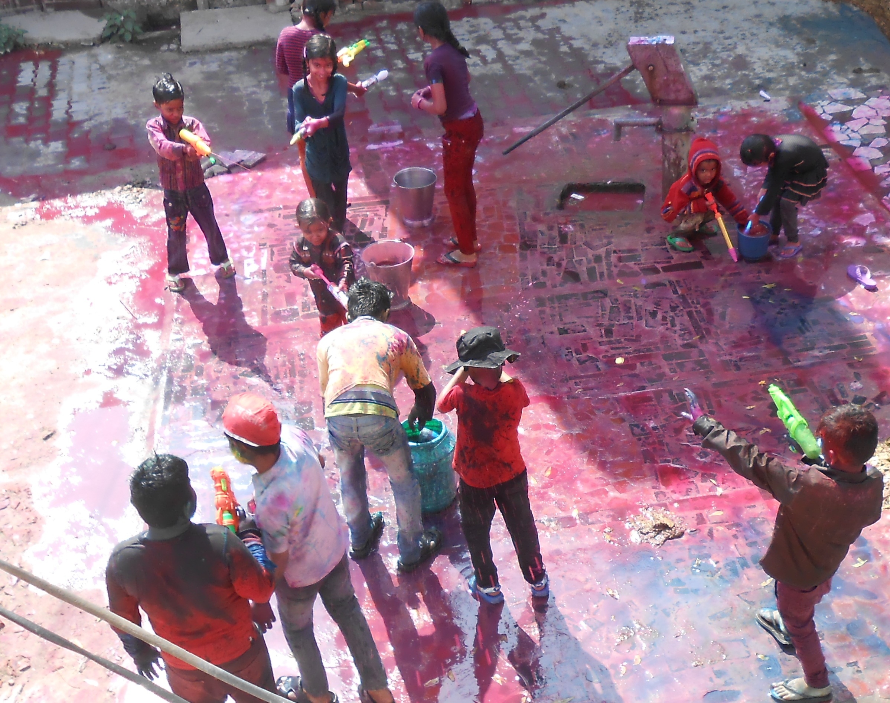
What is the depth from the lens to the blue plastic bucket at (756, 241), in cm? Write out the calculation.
Edge pixels: (760, 222), (759, 259)
Physical span across the line of sight ≈ 30.8 cm
Apparent span = sqrt((760 - 759)^2 + (259 - 222)^2) = 37 px
Focal length ≈ 800 px
Depth = focal length * physical span / apparent span = 800 * 30.8 / 37 = 665.9 cm
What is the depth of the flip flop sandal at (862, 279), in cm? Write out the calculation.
Edge pixels: (847, 266), (878, 289)
Physical span across the line of sight ≈ 30.3 cm
Apparent span = sqrt((878 - 847)^2 + (289 - 266)^2) = 39 px
Depth = focal length * physical span / apparent span = 800 * 30.3 / 39 = 621.5 cm
